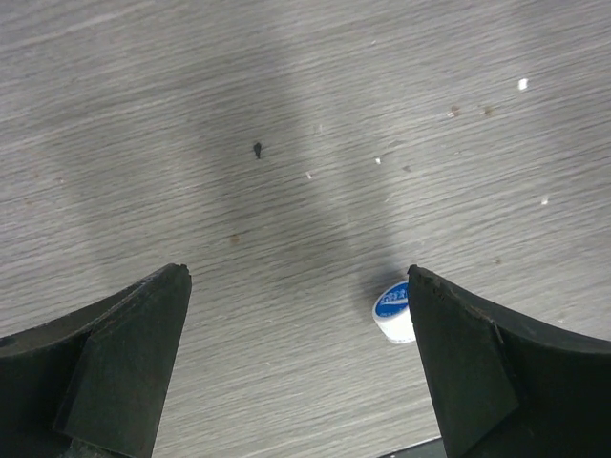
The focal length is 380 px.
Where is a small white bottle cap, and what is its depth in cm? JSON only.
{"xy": [391, 309], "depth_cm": 19.0}
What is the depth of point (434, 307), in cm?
11.9
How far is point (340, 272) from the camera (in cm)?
19.4
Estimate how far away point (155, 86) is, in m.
0.16
